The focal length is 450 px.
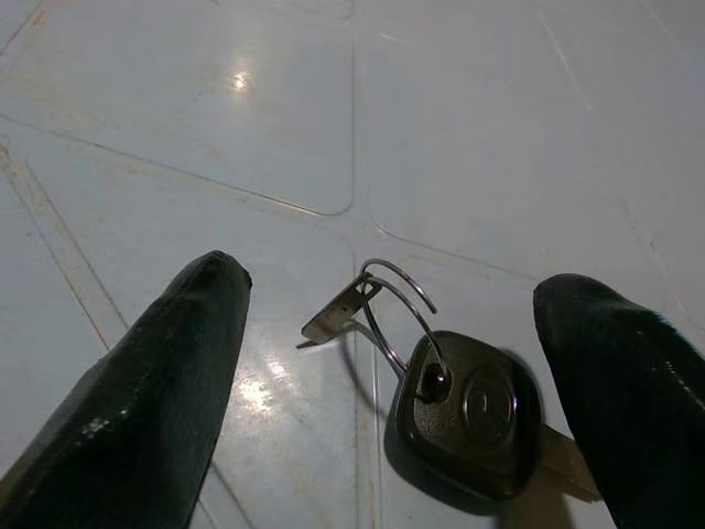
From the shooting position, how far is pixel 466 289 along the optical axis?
13.6 centimetres

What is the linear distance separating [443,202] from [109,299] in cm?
10.7

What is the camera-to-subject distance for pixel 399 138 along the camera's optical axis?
6.69 inches

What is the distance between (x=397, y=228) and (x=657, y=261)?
10.7 centimetres

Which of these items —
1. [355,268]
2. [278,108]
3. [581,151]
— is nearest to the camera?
[355,268]

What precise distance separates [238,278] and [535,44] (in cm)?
23.8

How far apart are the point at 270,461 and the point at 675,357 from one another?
75mm

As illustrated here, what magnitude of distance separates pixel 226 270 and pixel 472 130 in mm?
136

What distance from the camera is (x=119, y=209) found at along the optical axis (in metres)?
0.120

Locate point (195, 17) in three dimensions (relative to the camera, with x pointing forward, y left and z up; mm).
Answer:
(175, 62, 97)

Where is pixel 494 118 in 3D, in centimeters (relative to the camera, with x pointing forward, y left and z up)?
(19.7, -6.2, 6.4)

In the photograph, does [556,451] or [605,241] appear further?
[605,241]

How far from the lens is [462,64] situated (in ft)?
0.703

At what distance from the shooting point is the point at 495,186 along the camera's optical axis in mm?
169

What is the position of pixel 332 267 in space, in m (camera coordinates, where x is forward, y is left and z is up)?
(0.127, 0.006, -0.001)

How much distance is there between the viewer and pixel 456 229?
5.92 inches

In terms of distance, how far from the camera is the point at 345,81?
0.181 metres

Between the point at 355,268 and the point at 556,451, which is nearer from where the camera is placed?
the point at 556,451

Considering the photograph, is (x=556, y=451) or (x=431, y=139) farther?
(x=431, y=139)

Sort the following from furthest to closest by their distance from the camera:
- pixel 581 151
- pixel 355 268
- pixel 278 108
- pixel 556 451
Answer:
1. pixel 581 151
2. pixel 278 108
3. pixel 355 268
4. pixel 556 451

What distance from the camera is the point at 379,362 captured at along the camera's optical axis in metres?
0.113

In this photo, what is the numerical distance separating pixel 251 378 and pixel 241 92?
0.352 feet

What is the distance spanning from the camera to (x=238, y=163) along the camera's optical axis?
0.464 feet
